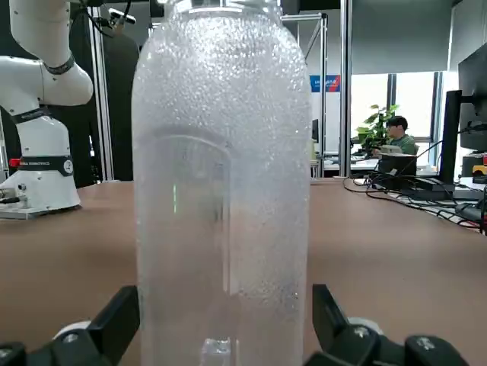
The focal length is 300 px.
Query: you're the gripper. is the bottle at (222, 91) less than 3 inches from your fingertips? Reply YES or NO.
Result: NO
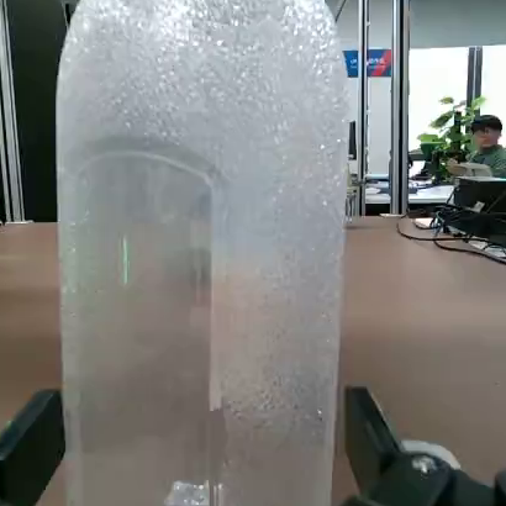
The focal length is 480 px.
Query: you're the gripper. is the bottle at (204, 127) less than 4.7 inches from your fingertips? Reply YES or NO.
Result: YES
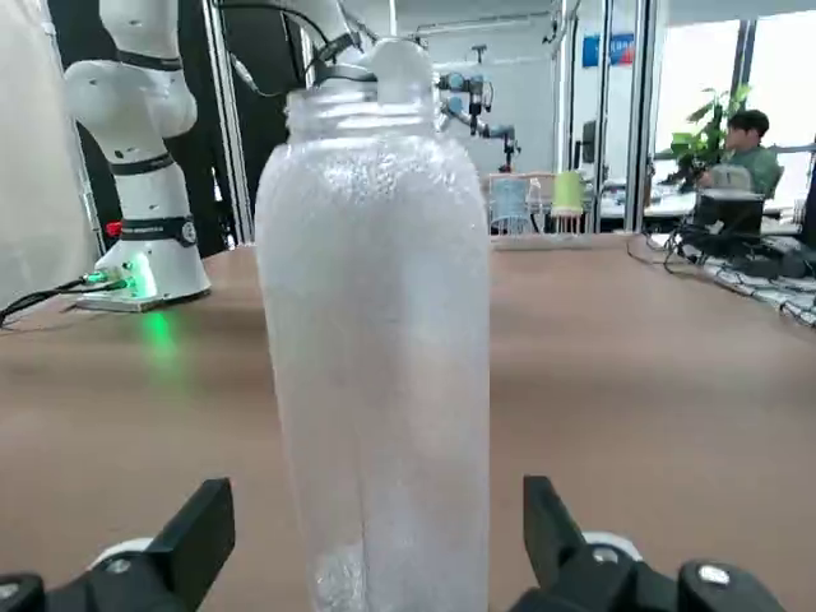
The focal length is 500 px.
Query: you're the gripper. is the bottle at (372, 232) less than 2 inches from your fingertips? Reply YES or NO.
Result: NO
